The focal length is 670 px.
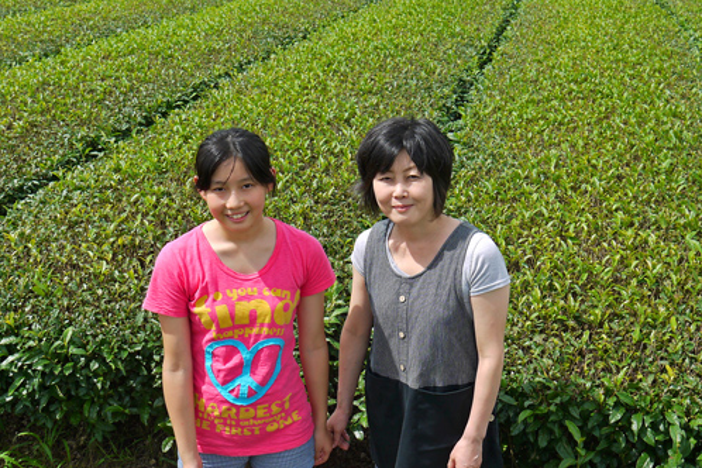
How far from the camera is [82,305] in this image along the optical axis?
323 cm

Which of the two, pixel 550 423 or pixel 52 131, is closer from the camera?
pixel 550 423

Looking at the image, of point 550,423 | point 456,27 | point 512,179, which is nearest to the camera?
point 550,423

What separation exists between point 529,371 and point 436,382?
86 centimetres

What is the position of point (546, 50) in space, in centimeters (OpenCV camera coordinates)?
(247, -233, 857)

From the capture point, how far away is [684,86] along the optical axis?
6964mm

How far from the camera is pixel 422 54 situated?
27.4 ft

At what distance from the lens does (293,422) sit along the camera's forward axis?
223cm

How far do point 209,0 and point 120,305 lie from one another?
12430 millimetres

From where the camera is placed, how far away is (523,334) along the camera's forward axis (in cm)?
301

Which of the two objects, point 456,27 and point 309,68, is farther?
point 456,27

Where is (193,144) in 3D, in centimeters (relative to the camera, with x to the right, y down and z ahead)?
(-125, -71, 526)

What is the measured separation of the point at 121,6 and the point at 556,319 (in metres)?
12.2

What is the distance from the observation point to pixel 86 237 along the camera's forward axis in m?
3.80

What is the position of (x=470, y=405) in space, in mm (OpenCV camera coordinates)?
(370, 533, 2078)

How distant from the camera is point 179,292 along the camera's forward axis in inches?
81.3

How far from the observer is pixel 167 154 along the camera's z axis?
16.4 ft

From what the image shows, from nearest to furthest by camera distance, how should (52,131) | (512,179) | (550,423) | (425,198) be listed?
(425,198) → (550,423) → (512,179) → (52,131)

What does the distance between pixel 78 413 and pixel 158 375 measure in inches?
23.0

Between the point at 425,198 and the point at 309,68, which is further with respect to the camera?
the point at 309,68

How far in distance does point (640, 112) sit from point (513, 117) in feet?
3.61

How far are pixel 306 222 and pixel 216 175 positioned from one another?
1860 millimetres

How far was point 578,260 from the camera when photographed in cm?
343
